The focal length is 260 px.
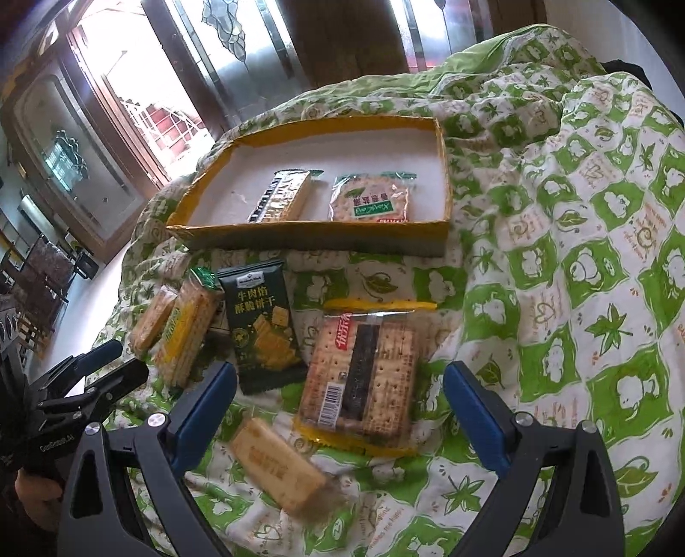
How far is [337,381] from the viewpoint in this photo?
15.3cm

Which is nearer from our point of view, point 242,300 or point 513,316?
point 513,316

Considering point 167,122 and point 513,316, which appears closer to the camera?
point 513,316

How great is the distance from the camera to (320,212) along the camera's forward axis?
9.88 inches

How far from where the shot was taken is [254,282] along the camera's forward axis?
0.608ft

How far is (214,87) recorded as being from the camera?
0.903m

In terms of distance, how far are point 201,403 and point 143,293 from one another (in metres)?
0.286

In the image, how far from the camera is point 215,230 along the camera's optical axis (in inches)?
8.59

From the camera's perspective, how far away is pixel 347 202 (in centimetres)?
22.9

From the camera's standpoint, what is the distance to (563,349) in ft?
0.372

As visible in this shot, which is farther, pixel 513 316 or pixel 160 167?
pixel 160 167

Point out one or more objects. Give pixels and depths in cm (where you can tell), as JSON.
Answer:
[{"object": "yellow box", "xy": [443, 195]}, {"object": "cracker pack", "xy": [364, 377], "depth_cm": 14.8}]

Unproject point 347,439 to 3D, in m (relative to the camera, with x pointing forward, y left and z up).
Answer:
(0.137, -0.005, -0.089)

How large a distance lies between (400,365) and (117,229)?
2.264 meters

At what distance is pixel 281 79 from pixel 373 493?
51.19 inches

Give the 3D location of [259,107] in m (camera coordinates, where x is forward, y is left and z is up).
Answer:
(1.002, 0.386, 0.871)

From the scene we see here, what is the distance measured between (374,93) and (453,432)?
0.514 metres

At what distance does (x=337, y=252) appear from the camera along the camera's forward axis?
206 millimetres
